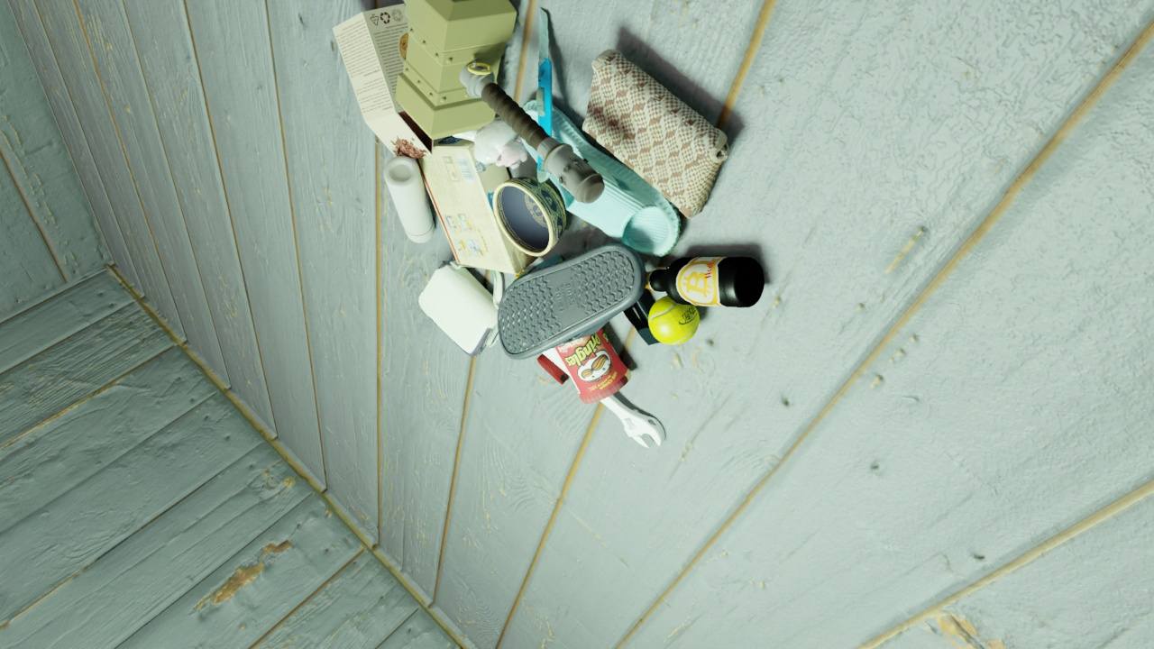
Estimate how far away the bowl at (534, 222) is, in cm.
115.2
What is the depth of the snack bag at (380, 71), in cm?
119.9
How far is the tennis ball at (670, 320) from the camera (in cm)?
107.4
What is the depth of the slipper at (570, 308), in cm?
113.1
